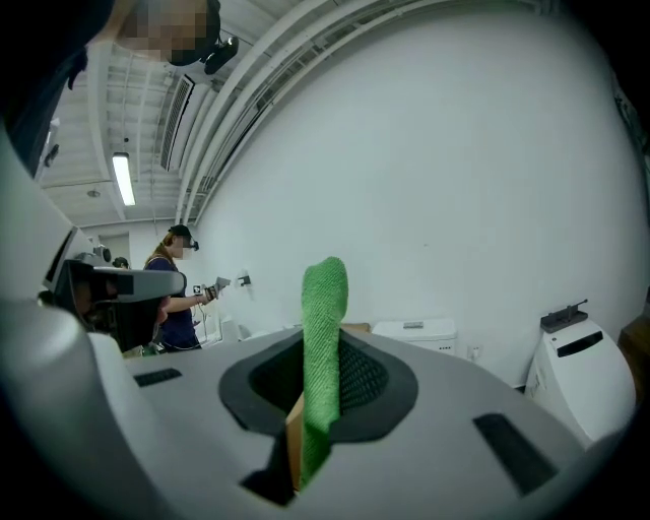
**Question:** How much distance separates the camera from point column 226, row 301? Report lengths in m. Reply in plain English.
**Answer:** It's roughly 2.31 m from the lens.

**Question:** Say the depth of point column 200, row 251. Report lengths in m. Reply in plain English.
**Answer:** 3.07 m or so.

**Question:** How far into the scene is point column 397, row 347, counting from the camera? Report lengths in m. Reply in plain English.
**Answer:** 0.07 m, roughly.

**Question:** Point column 275, row 156 vs point column 424, row 222: how much deeper into the scene is the first? Report lengths in m. Reply in plain English.
**Answer:** Point column 275, row 156 is 0.54 m farther back.

**Question:** How far into the scene is point column 246, row 246, counting from the camera? Report lengths in m. Reply in plain English.
**Answer:** Around 1.62 m.

**Question:** In this picture, how far from the camera is point column 262, row 286? Report lengths in m. Reply in plain English.
**Answer:** 1.51 m or so.

